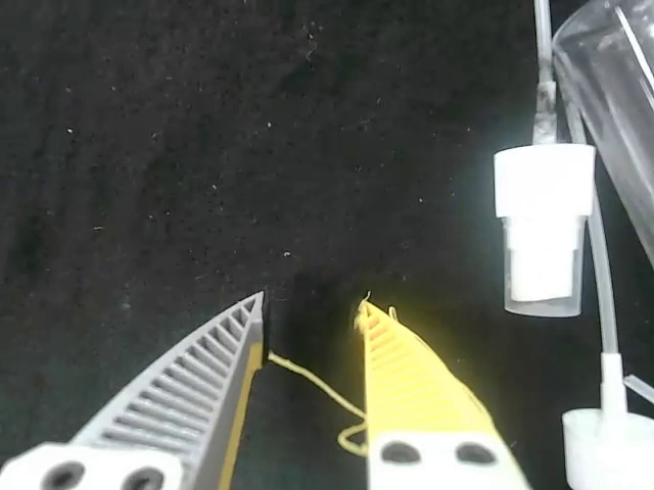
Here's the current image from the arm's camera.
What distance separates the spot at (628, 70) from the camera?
approx. 111 millimeters

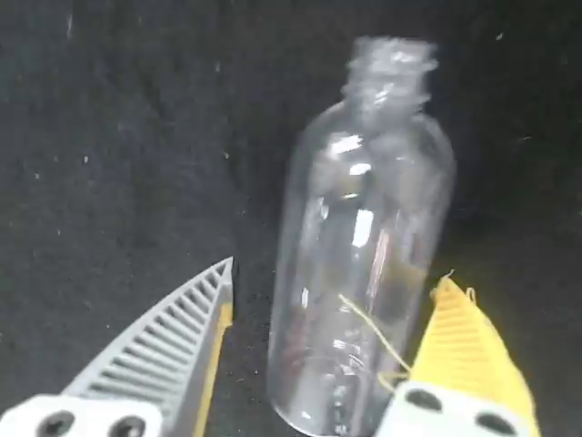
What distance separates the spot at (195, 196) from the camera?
approx. 140 millimeters

